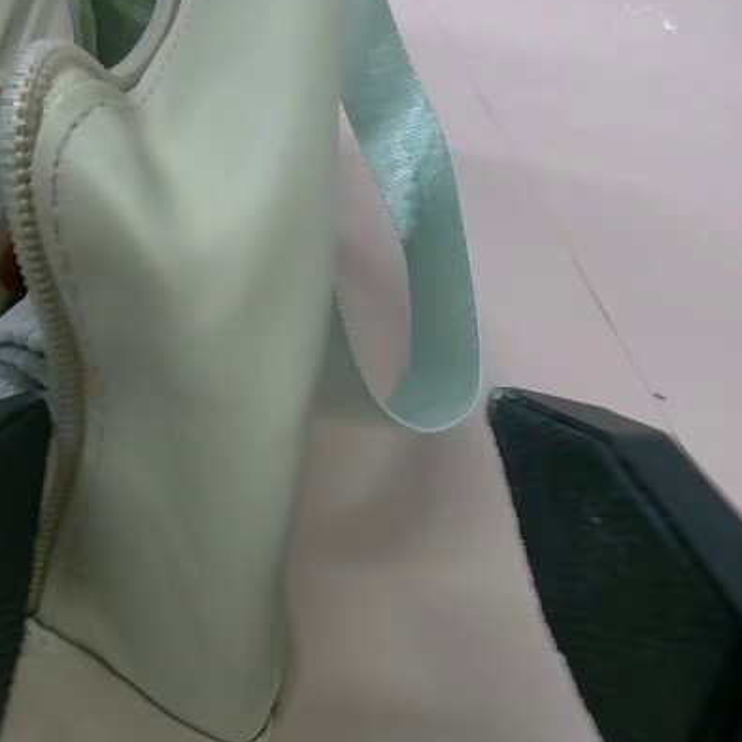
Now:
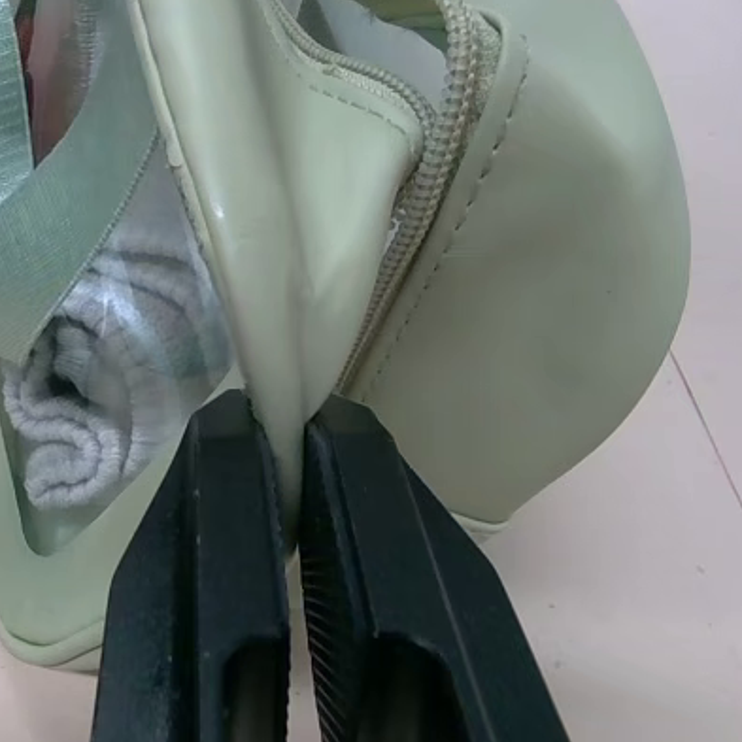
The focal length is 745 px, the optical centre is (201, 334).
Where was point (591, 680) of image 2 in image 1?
out of view
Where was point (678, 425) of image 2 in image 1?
hidden
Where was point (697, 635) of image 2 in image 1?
out of view
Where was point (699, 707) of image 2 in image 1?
out of view
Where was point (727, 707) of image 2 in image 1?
out of view
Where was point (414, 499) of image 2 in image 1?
on the gripper
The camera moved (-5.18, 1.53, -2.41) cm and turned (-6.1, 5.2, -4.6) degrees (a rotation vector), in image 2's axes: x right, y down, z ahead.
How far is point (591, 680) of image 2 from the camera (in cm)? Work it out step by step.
Same point in image 1: out of view, so can't triangulate
Depth by eye ≈ 19.6 cm
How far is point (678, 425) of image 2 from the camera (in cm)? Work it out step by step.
Same point in image 1: hidden, so can't triangulate
Depth by eye ≈ 25.4 cm
